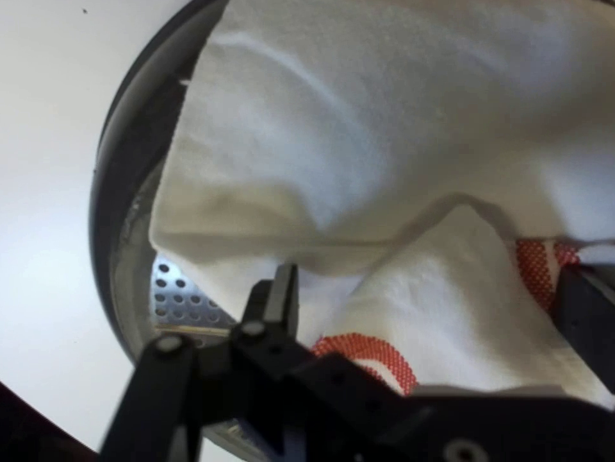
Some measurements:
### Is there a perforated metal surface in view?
Yes, a metal surface with rows of holes is partly visible.

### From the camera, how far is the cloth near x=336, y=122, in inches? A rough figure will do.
5

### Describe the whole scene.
A creased white cloth with red-orange patterned areas fills much of a round container that sits on a white surface. Part of a metal surface with holes shows beside the cloth. Black gripper parts reach in from the bottom and right edges.

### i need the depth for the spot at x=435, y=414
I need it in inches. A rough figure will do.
3

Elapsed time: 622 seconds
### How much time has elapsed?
The elapsed time is 622 seconds.

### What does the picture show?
A white cloth with red-orange patterned parts lies in a round, dark-rimmed container, with a black gripper in the foreground.

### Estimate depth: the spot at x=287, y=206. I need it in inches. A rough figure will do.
6

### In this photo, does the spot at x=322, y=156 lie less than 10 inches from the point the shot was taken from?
Yes

